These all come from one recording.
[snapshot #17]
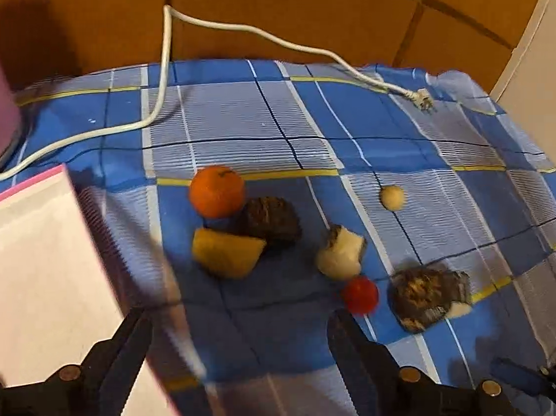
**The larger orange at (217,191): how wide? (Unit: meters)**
0.040

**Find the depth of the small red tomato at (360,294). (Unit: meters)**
0.186

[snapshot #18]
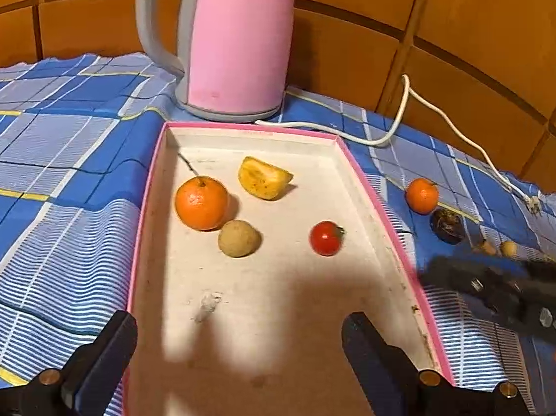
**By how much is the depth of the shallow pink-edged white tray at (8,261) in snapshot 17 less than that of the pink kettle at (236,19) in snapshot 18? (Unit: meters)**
0.085

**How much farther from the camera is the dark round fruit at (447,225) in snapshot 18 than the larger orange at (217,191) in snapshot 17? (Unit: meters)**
0.062

